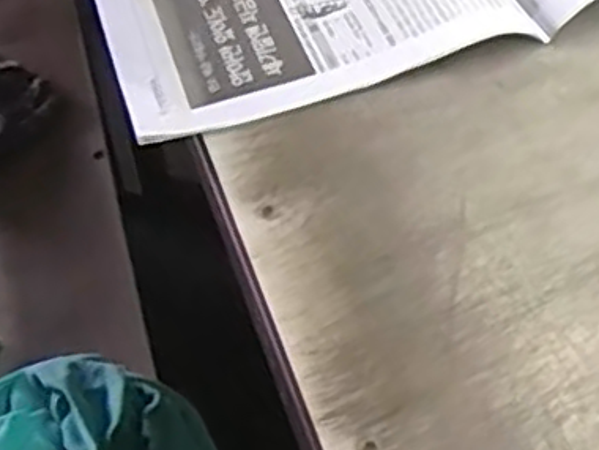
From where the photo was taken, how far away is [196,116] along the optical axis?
0.59 meters

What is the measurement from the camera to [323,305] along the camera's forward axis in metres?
0.49

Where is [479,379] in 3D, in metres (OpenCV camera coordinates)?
(0.085, 0.073, 0.461)

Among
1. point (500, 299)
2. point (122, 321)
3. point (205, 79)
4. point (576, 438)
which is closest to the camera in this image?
point (576, 438)

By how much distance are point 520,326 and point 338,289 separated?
0.09 meters

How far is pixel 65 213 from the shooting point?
1.02 m

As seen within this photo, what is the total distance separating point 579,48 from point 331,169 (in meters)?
0.19

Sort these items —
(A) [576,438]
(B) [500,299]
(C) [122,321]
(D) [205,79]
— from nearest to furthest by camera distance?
(A) [576,438], (B) [500,299], (D) [205,79], (C) [122,321]

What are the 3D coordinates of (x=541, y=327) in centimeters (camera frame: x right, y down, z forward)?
(11.8, 5.0, 47.8)

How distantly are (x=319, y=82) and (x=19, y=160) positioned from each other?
1.844ft

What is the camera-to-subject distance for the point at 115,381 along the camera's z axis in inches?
32.81

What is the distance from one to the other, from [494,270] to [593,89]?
15.8cm

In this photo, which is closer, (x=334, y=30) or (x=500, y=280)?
(x=500, y=280)

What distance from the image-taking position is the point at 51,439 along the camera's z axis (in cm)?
79.9

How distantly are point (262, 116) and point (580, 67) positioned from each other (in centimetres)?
20.0

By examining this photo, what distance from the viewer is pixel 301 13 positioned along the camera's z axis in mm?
652

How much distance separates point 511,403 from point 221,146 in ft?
0.75

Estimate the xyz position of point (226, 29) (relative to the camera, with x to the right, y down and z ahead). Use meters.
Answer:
(-0.049, -0.131, 0.643)

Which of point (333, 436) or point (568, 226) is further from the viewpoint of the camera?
point (568, 226)

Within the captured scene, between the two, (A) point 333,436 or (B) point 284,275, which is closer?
(A) point 333,436

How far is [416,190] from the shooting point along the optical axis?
541 millimetres

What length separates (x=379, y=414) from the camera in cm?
45.3

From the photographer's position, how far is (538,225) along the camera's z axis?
1.711 feet
